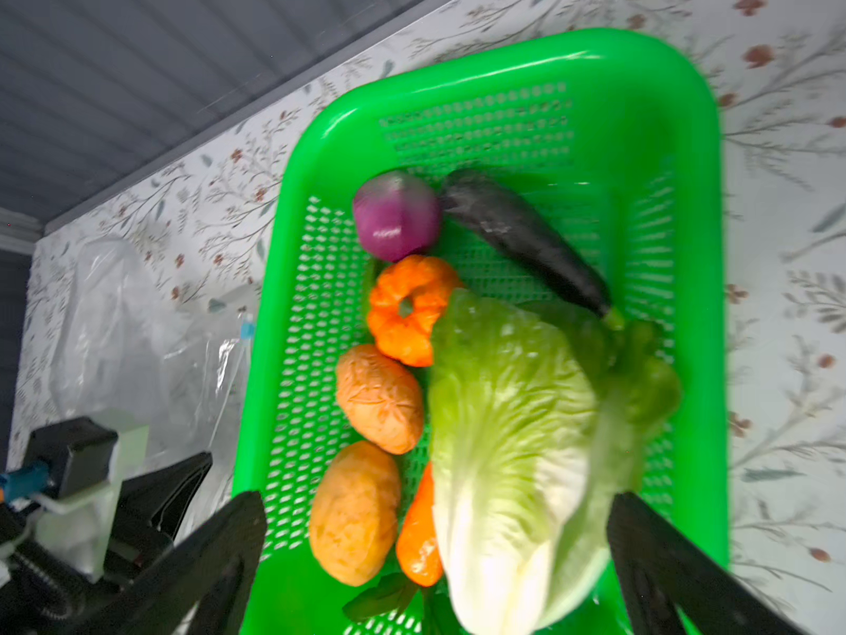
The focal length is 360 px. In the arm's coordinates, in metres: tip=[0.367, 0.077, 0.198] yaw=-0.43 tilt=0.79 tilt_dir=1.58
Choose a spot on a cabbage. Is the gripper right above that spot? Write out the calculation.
Cabbage: at (510, 395)
Where the gripper would land: (507, 459)
Offset right in the image: about 0.003 m
Offset up in the image: about 0.029 m
Image right, in the arm's axes = (cos(yaw), sin(yaw)) = (cos(-0.43), sin(-0.43)) = (0.909, -0.417)
Image up, in the arm's axes = (-sin(yaw), cos(yaw)) = (0.417, 0.909)
Move = offset right * image right + offset up * image up = 0.003 * (0.909, -0.417) + 0.029 * (0.417, 0.909) = (0.015, 0.025) m
Target = tip + move = (0.367, 0.077) + (0.015, 0.025) = (0.382, 0.102) m
Distance to move = sqrt(0.015^2 + 0.025^2) = 0.029 m
Lined up (within 0.02 m)? 0.029 >= 0.02, so no
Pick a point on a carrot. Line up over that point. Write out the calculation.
Carrot: at (419, 554)
Where the gripper would land: (507, 459)
Offset right in the image: about -0.073 m
Offset up in the image: about -0.066 m
Image right, in the arm's axes = (cos(yaw), sin(yaw)) = (cos(-0.43), sin(-0.43)) = (0.909, -0.417)
Image up, in the arm's axes = (-sin(yaw), cos(yaw)) = (0.417, 0.909)
Move = offset right * image right + offset up * image up = -0.073 * (0.909, -0.417) + (-0.066) * (0.417, 0.909) = (-0.094, -0.030) m
Target = tip + move = (0.367, 0.077) + (-0.094, -0.030) = (0.273, 0.047) m
Distance to move = sqrt((-0.094)^2 + (-0.030)^2) = 0.099 m
Lined up to begin with (within 0.02 m)? 0.099 >= 0.02, so no
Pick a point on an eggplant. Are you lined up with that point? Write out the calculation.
Eggplant: at (481, 203)
Where the gripper would land: (507, 459)
Offset right in the image: about -0.020 m
Offset up in the image: about 0.157 m
Image right, in the arm's axes = (cos(yaw), sin(yaw)) = (cos(-0.43), sin(-0.43)) = (0.909, -0.417)
Image up, in the arm's axes = (-sin(yaw), cos(yaw)) = (0.417, 0.909)
Move = offset right * image right + offset up * image up = -0.020 * (0.909, -0.417) + 0.157 * (0.417, 0.909) = (0.047, 0.151) m
Target = tip + move = (0.367, 0.077) + (0.047, 0.151) = (0.414, 0.228) m
Distance to move = sqrt(0.047^2 + 0.151^2) = 0.158 m
Lined up (within 0.02 m)? 0.158 >= 0.02, so no
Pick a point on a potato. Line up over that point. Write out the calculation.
Potato: at (355, 525)
Where the gripper would land: (507, 459)
Offset right in the image: about -0.114 m
Offset up in the image: about -0.050 m
Image right, in the arm's axes = (cos(yaw), sin(yaw)) = (cos(-0.43), sin(-0.43)) = (0.909, -0.417)
Image up, in the arm's axes = (-sin(yaw), cos(yaw)) = (0.417, 0.909)
Move = offset right * image right + offset up * image up = -0.114 * (0.909, -0.417) + (-0.050) * (0.417, 0.909) = (-0.124, 0.002) m
Target = tip + move = (0.367, 0.077) + (-0.124, 0.002) = (0.243, 0.079) m
Distance to move = sqrt((-0.124)^2 + 0.002^2) = 0.124 m
Lined up to begin with (within 0.02 m)? 0.124 >= 0.02, so no
